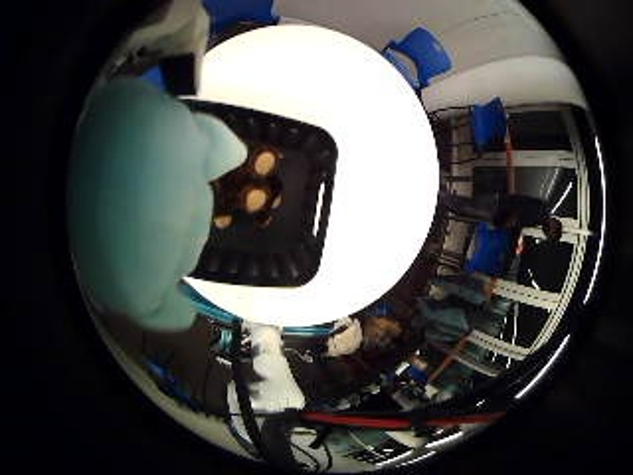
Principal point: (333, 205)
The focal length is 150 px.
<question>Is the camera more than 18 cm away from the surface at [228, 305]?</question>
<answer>Yes</answer>
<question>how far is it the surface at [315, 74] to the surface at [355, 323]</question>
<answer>163.8 cm</answer>
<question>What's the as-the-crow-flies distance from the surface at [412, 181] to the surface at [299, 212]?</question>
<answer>44.9 cm</answer>
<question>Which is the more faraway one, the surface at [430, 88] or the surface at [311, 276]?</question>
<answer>The surface at [430, 88]</answer>
